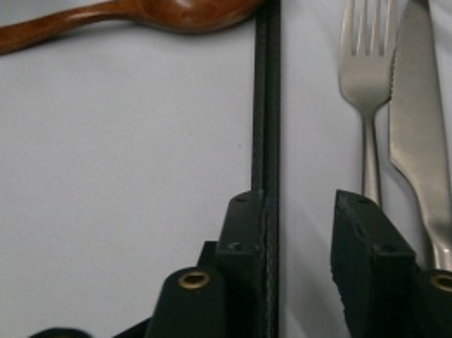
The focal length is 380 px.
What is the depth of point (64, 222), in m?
0.146
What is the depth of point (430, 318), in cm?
6.2
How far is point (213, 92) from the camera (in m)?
0.165
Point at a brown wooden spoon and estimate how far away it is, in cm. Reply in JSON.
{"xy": [179, 7], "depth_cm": 17.1}
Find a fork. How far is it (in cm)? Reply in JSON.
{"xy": [364, 58], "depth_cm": 16.2}
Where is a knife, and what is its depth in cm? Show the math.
Pixel: (418, 144)
Opposite edges: (391, 133), (444, 127)
Apparent span = sqrt((444 - 391)^2 + (133 - 127)^2) = 53 px
Physical span ≈ 2.0 cm
Depth = focal length * physical span / apparent span = 380 * 2.0 / 53 = 14.3 cm
